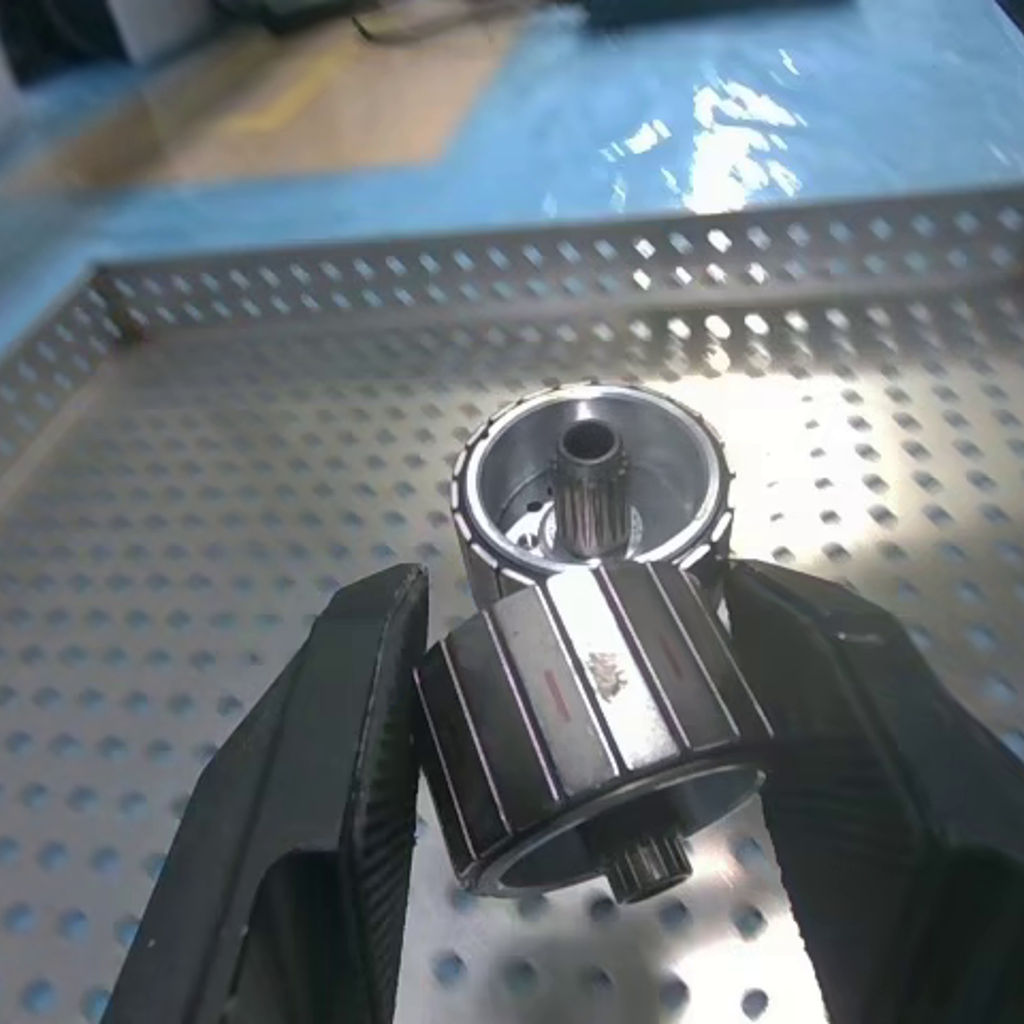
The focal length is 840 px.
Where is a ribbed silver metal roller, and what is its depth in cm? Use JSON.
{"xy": [596, 726], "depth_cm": 7.6}
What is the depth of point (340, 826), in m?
0.062
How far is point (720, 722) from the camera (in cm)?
7.6
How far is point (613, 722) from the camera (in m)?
0.075
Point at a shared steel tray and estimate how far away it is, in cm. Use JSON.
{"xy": [54, 606], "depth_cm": 26.3}
